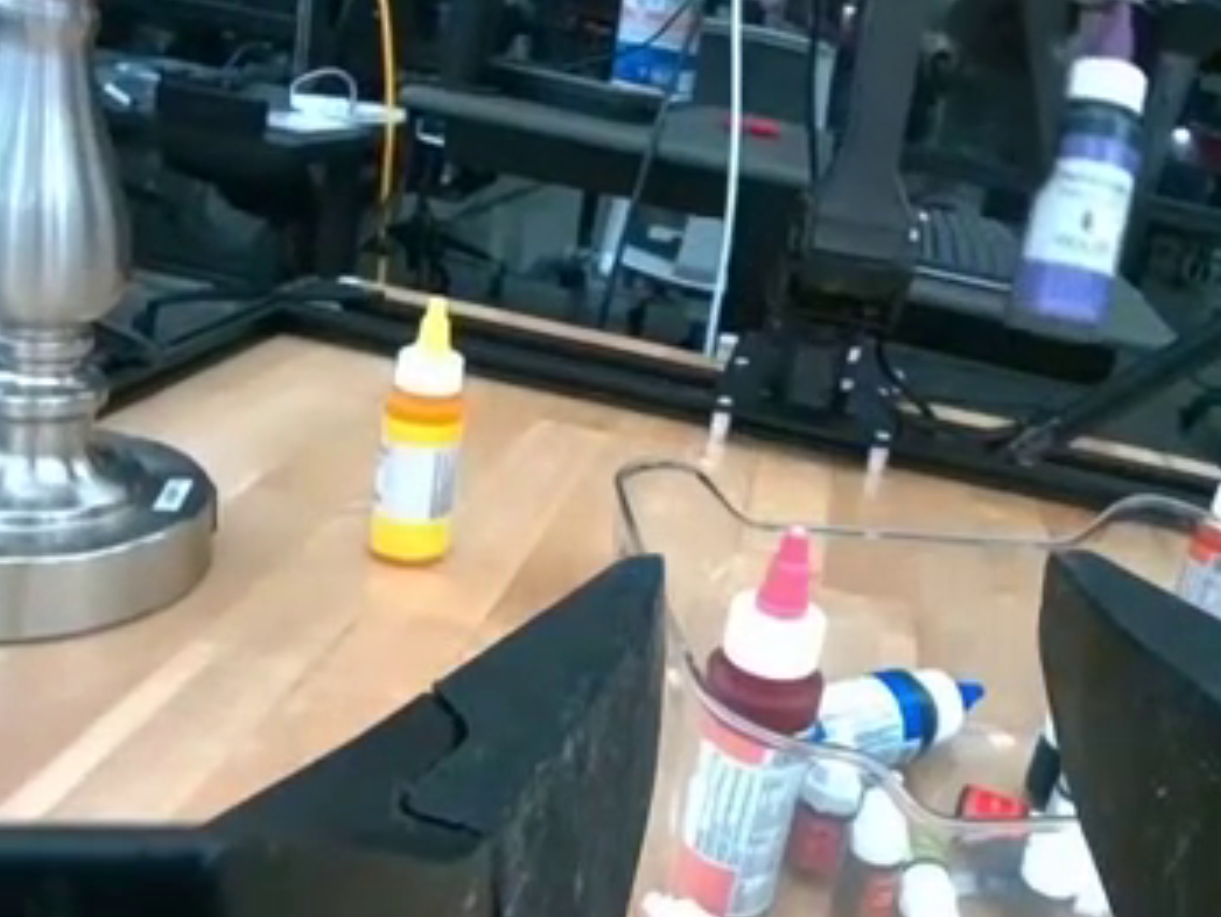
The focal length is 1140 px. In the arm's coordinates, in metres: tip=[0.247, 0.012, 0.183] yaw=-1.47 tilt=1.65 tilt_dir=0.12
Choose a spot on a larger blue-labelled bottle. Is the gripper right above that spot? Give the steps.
Larger blue-labelled bottle: pixel (1075, 236)
Where the gripper would land: below the picture
Offset right in the picture ≈ 0.098 m
Offset up in the picture ≈ 0.312 m
Picture right, in the arm's axes = (cos(yaw), sin(yaw)) = (cos(-1.47), sin(-1.47)) = (0.101, -0.995)
Picture up, in the arm's axes = (-sin(yaw), cos(yaw)) = (0.995, 0.101)
Move = offset right × picture right + offset up × picture up = 0.098 × (0.101, -0.995) + 0.312 × (0.995, 0.101) = (0.320, -0.066) m
Goal = tip + move = (0.247, 0.012) + (0.320, -0.066) = (0.567, -0.054) m
Distance to move = √(0.320² + (-0.066)²) = 0.327 m
Lined up (within 0.02 m)? 0.327 ≥ 0.02, so no
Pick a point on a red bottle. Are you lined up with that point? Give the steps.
Red bottle: pixel (764, 666)
Where the gripper would land: below the picture
Offset right in the picture ≈ 0.011 m
Offset up in the picture ≈ 0.177 m
Picture right, in the arm's axes = (cos(yaw), sin(yaw)) = (cos(-1.47), sin(-1.47)) = (0.101, -0.995)
Picture up, in the arm's axes = (-sin(yaw), cos(yaw)) = (0.995, 0.101)
Move = offset right × picture right + offset up × picture up = 0.011 × (0.101, -0.995) + 0.177 × (0.995, 0.101) = (0.177, 0.007) m
Goal = tip + move = (0.247, 0.012) + (0.177, 0.007) = (0.424, 0.019) m
Distance to move = √(0.177² + 0.007²) = 0.177 m
Lined up (within 0.02 m)? 0.177 ≥ 0.02, so no
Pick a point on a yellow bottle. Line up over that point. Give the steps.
Yellow bottle: pixel (421, 439)
Where the gripper would land: below the picture
Offset right in the picture ≈ -0.136 m
Offset up in the picture ≈ 0.365 m
Picture right, in the arm's axes = (cos(yaw), sin(yaw)) = (cos(-1.47), sin(-1.47)) = (0.101, -0.995)
Picture up, in the arm's axes = (-sin(yaw), cos(yaw)) = (0.995, 0.101)
Move = offset right × picture right + offset up × picture up = -0.136 × (0.101, -0.995) + 0.365 × (0.995, 0.101) = (0.349, 0.172) m
Goal = tip + move = (0.247, 0.012) + (0.349, 0.172) = (0.596, 0.184) m
Distance to move = √(0.349² + 0.172²) = 0.389 m
Lined up before the move (within 0.02 m)? 0.389 ≥ 0.02, so no
